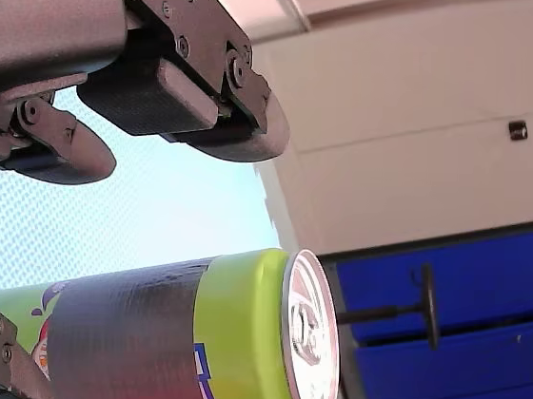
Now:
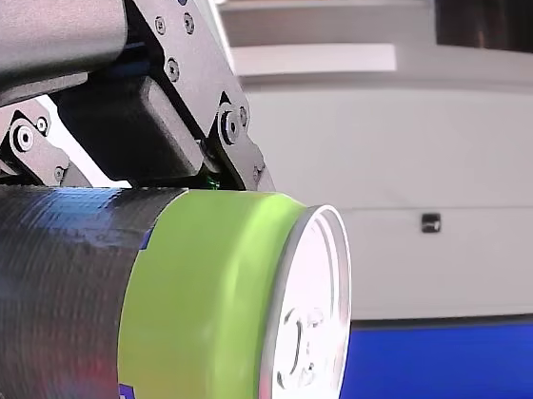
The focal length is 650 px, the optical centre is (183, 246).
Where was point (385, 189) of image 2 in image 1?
[469, 103]
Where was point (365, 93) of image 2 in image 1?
[432, 15]
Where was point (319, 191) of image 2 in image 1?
[409, 114]
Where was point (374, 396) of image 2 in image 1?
[491, 304]
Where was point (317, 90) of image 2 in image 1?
[388, 18]
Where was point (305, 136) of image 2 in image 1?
[386, 63]
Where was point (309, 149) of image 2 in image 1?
[393, 75]
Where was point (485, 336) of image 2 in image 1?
out of view
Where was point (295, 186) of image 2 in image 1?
[386, 112]
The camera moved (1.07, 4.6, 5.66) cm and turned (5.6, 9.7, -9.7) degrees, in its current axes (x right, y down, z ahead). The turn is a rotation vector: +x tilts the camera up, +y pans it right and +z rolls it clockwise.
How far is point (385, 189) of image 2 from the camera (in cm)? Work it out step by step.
Same point in image 1: (469, 103)
Lens distortion: too large to triangulate
Depth ≈ 224.3 cm
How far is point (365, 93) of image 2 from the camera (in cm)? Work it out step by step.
Same point in image 1: (432, 15)
Lens distortion: too large to triangulate
Depth ≈ 217.5 cm
